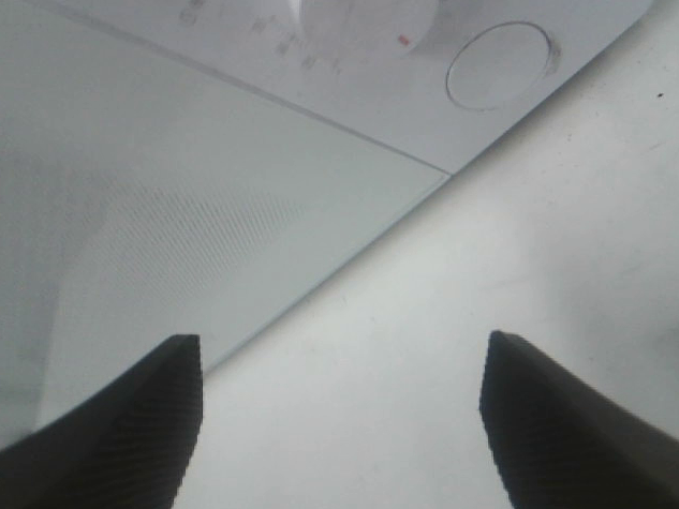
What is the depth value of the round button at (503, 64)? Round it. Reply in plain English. 17 cm from the camera.
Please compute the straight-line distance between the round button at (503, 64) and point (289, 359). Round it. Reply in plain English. They're about 21 cm apart.
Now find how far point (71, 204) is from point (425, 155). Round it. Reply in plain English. Approximately 13 cm.
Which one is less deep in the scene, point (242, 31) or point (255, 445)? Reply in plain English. Looks like point (242, 31).
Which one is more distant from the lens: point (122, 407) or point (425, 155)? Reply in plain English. Point (425, 155) sits farther back.
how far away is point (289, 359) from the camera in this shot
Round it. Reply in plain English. Around 31 cm.
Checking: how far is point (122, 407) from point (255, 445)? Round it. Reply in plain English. roughly 25 cm
